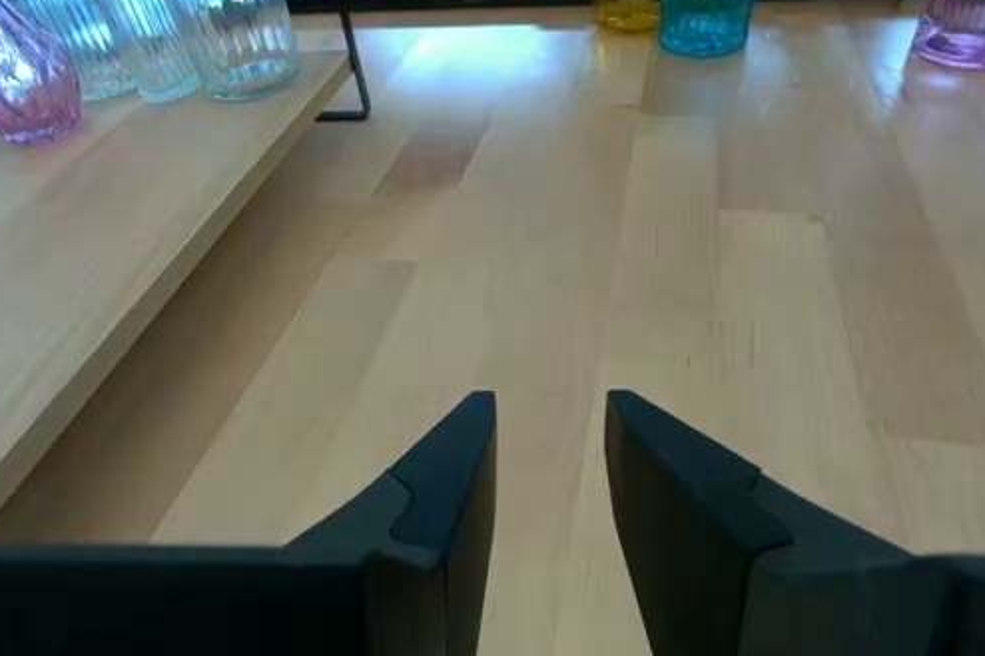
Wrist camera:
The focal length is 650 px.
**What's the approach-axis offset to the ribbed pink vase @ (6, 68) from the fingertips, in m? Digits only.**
0.25

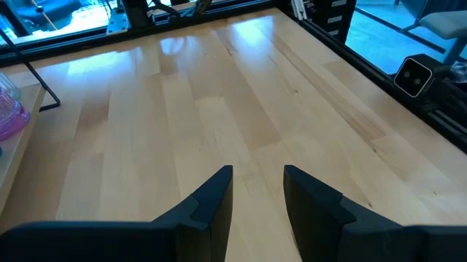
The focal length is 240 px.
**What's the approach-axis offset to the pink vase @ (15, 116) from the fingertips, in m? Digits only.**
0.19

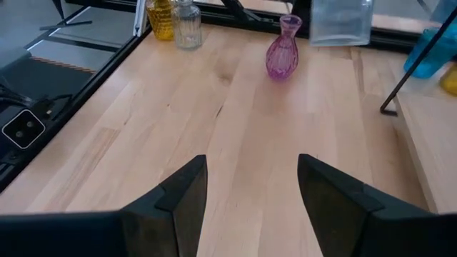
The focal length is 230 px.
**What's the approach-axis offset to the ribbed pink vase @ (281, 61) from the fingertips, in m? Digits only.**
0.35

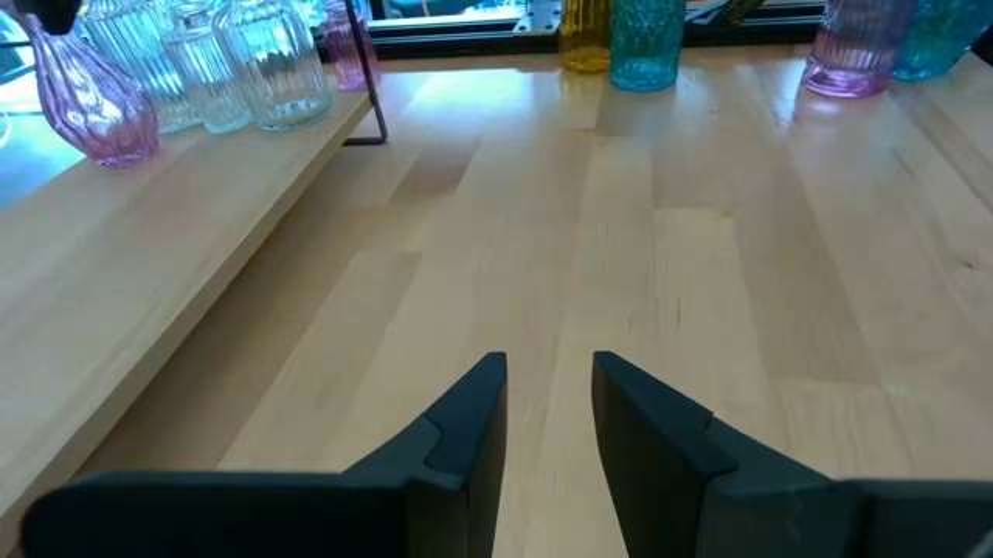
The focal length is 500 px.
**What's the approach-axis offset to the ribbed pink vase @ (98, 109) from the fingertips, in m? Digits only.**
0.25

